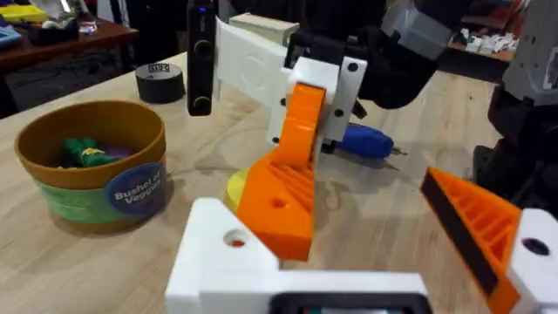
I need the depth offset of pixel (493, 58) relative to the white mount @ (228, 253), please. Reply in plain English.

By about 157.4 centimetres.

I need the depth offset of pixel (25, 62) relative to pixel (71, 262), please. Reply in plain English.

By about 70.0 centimetres.

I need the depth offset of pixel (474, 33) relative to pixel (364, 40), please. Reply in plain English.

By about 141.7 centimetres.

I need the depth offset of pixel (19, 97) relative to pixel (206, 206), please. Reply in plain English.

By about 221.3 centimetres.

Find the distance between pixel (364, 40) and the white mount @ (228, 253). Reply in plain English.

About 27.6 centimetres, straight-line.

